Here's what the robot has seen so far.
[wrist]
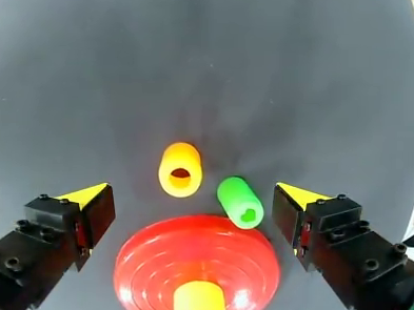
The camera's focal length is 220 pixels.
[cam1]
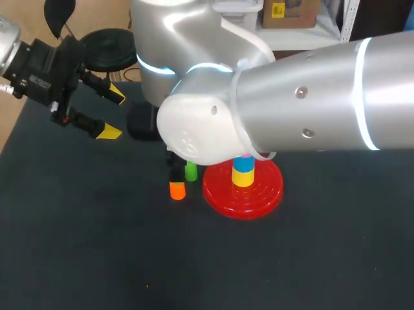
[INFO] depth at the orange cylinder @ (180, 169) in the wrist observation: 6in
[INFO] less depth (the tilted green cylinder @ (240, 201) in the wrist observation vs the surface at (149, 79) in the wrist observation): the tilted green cylinder @ (240, 201) in the wrist observation
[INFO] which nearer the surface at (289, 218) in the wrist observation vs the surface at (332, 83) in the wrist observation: the surface at (289, 218) in the wrist observation
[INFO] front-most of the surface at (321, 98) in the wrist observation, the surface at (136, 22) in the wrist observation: the surface at (136, 22) in the wrist observation
